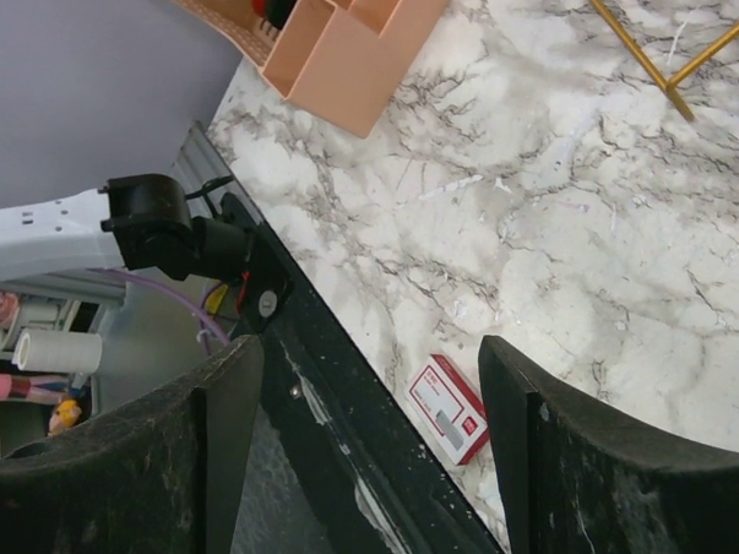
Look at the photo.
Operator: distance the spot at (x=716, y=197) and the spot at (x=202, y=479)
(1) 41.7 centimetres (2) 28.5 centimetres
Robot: 2
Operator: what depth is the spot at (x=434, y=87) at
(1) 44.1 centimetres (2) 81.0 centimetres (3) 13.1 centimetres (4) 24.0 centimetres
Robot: 1
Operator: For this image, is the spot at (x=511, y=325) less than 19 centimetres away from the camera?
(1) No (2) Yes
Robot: 1
